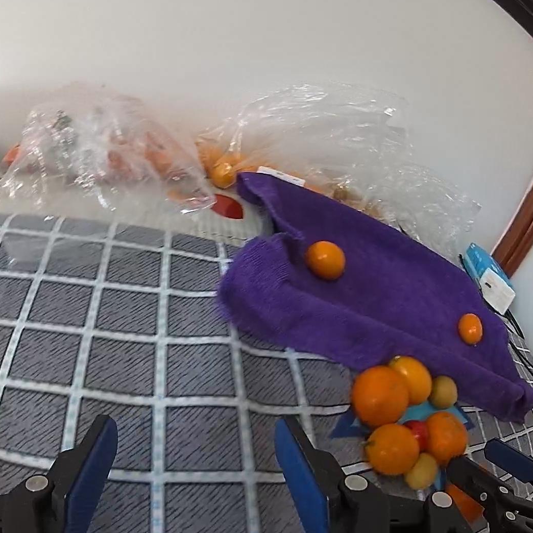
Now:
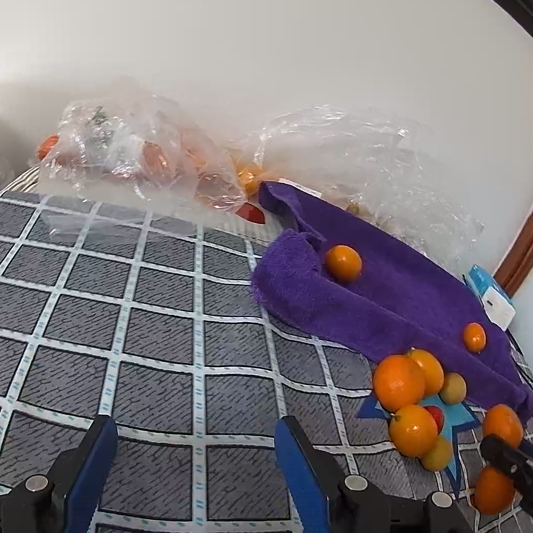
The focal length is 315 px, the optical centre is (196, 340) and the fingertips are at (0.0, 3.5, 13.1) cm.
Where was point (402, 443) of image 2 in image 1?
[378, 465]
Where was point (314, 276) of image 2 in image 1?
[283, 288]
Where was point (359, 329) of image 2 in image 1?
[338, 339]
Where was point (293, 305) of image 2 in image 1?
[263, 319]
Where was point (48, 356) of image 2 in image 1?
[14, 397]
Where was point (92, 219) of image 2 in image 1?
[54, 238]
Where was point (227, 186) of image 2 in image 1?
[194, 187]
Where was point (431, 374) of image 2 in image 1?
[415, 384]
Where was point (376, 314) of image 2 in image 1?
[353, 324]
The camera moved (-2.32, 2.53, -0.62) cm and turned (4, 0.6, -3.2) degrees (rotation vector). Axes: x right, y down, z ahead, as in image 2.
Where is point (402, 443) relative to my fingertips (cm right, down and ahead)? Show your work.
In image 1: (378, 465)
Lens distortion: large, but it has little effect on this depth
With the camera's turn undone = (378, 465) rotated by (-4, -0.6, 3.2) degrees = (371, 501)
Disparity in y = 501 - 443 = 58 px
Pixels from centre = 501 - 340 = 161 px
Depth = (focal length · move down - pixels from centre · move ahead) / disparity = (315 · 2.53 - 161 · (-0.62)) / 58 = (796.95 - (-99.82)) / 58 = 896.77 / 58 = 15.5 cm
Right of the camera ≈ 12.6 cm
Down from the camera ≈ 6.3 cm
From the fingertips = (right, down, depth) - fingertips = (12.6, 6.3, 15.5) - (0.0, 3.5, 13.1) = (12.6, 2.8, 2.4) cm
Between the fingers? no
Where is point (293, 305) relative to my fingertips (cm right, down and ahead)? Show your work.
In image 1: (263, 319)
Lens distortion: small
With the camera's turn undone = (263, 319) rotated by (-4, -0.6, 3.2) degrees = (260, 345)
Disparity in y = 345 - 305 = 40 px
Pixels from centre = 345 - 340 = 5 px
Depth = (focal length · move down - pixels from centre · move ahead) / disparity = (315 · 2.53 - 5 · (-0.62)) / 40 = (796.95 - (-3.1)) / 40 = 800.05 / 40 = 20.0 cm
Right of the camera ≈ 6.4 cm
Down from the camera ≈ -2.4 cm
From the fingertips = (right, down, depth) - fingertips = (6.4, -2.4, 20.0) - (0.0, 3.5, 13.1) = (6.4, -5.9, 6.9) cm
Between the fingers? no
